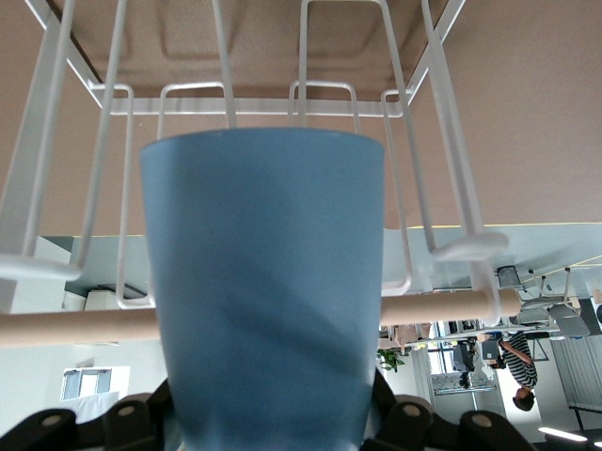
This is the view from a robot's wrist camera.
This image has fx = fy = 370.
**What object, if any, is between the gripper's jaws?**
a blue cup

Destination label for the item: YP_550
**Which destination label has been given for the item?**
YP_550

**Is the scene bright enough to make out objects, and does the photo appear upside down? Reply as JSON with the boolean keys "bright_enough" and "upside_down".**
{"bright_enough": true, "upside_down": true}

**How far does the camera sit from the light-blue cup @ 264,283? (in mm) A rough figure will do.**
90

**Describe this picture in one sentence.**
An upside-down wrist-camera view shows a blue cup at a black gripper in front of a white wire rack, with a person in a striped top and equipment in the room behind.

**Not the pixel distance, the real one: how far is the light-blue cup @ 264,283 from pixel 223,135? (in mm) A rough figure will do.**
37

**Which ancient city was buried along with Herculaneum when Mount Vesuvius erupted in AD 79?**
Pompeii was buried by the eruption.

